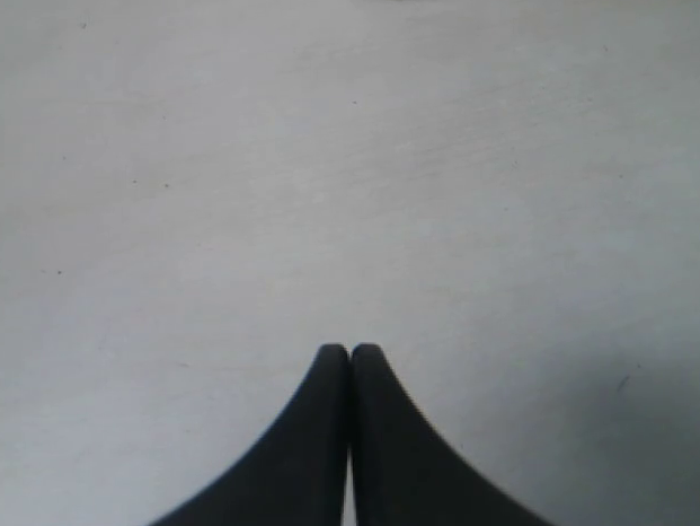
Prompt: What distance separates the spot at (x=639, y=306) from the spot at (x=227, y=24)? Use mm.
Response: 255 mm

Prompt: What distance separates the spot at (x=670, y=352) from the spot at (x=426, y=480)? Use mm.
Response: 188 mm

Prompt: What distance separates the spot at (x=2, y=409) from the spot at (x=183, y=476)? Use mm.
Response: 81 mm

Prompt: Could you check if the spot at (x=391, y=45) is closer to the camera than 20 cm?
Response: no

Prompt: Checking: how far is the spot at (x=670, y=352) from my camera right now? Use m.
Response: 0.220 m

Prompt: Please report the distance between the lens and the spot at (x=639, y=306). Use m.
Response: 0.228 m

